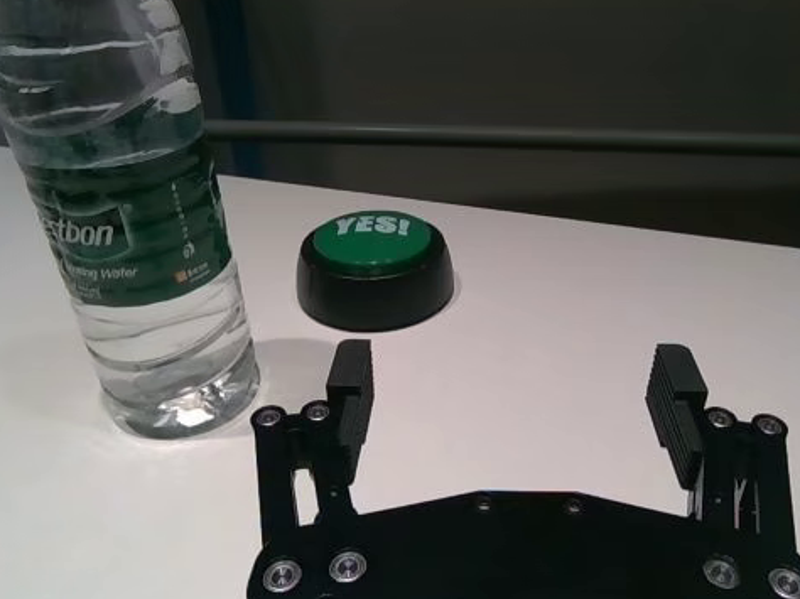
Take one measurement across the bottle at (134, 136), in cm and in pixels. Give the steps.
Real size ~ 6.2 cm
Edge pixels: (22, 173), (202, 115)
Size in pixels = sqrt((202 - 22)**2 + (173 - 115)**2) = 189 px
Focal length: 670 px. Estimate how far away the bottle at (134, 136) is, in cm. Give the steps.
Depth = focal length * real size / size in pixels = 670 * 6.2 / 189 = 22.0 cm
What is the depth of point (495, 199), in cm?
96.6
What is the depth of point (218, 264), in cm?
26.7
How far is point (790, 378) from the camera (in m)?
0.322
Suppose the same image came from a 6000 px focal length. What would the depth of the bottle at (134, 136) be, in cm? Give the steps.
Depth = focal length * real size / size in pixels = 6000 * 6.2 / 189 = 196.8 cm
